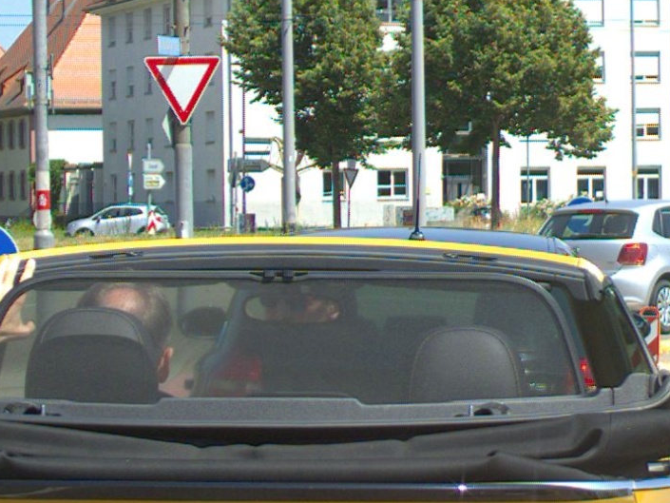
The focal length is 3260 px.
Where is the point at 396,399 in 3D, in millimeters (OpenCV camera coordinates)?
(108, 258, 5707)

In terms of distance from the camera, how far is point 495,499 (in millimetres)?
4666

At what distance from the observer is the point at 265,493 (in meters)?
4.80

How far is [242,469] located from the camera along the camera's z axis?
4.76 metres

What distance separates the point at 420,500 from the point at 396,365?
102 centimetres

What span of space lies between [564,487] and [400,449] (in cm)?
32

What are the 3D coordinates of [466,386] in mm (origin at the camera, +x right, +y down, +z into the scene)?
(230, 237, 5725)

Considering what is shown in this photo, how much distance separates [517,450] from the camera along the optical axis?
188 inches

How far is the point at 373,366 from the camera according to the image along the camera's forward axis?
573 cm

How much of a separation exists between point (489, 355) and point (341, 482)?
1.04 m

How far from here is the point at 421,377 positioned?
5.73 meters

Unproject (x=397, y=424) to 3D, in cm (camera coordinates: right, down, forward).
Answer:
(11, 30, 571)

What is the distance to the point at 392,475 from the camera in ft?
15.6

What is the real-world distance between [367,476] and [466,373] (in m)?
0.94

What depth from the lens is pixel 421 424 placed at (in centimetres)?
571

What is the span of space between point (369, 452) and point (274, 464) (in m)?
0.19

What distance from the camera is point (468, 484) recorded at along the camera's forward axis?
15.7 ft
